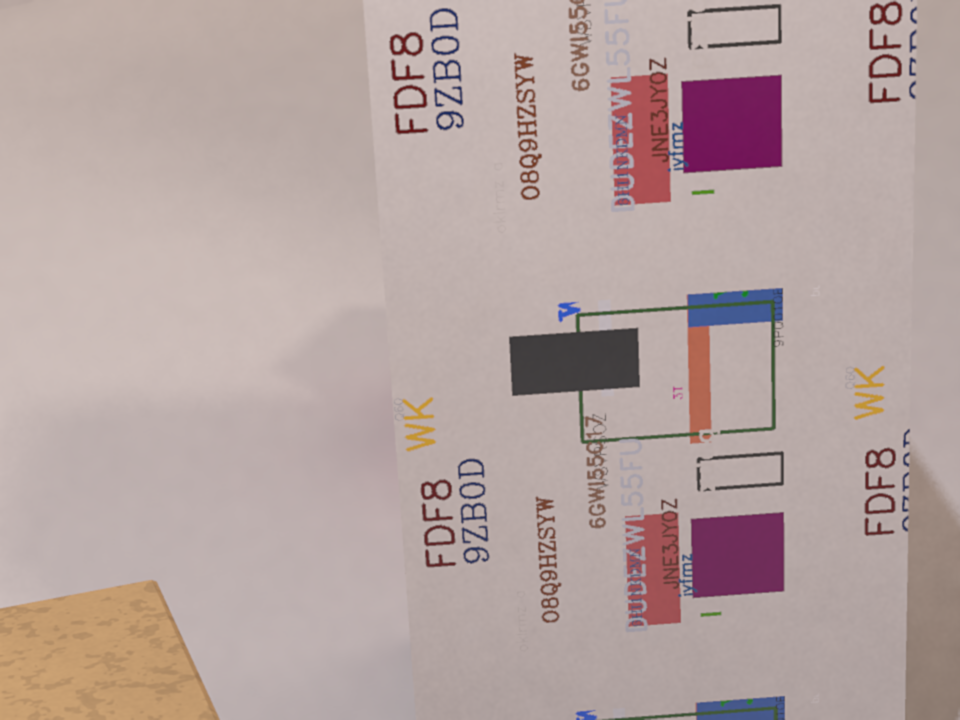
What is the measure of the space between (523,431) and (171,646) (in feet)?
0.171

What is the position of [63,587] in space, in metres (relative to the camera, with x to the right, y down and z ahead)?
(-0.074, 0.040, 0.357)

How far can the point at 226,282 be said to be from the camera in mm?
529

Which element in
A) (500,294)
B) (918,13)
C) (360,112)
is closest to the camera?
(500,294)

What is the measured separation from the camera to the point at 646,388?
0.800 feet

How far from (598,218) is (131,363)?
25.4 centimetres

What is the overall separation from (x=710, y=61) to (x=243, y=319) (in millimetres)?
281

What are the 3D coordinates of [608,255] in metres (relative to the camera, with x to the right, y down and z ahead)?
(0.015, -0.012, 0.238)

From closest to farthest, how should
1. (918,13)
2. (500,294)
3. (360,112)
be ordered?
(500,294) → (360,112) → (918,13)

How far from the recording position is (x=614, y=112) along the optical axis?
0.233m

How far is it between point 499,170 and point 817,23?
0.131 ft

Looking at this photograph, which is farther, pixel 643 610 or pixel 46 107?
pixel 46 107

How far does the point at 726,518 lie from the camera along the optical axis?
0.821 feet

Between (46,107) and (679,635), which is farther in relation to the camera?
(46,107)

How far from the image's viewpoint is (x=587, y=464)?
0.247m

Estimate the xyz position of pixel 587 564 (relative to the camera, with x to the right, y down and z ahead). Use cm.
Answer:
(1.3, 2.6, 25.1)

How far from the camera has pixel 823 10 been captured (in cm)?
23.0

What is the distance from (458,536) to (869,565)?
0.052 m

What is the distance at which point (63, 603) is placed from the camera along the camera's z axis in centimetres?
26.6

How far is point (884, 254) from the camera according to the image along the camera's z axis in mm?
240

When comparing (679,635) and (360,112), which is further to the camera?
(360,112)

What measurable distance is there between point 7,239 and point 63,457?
181 mm

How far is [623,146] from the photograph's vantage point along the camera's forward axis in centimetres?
23.4
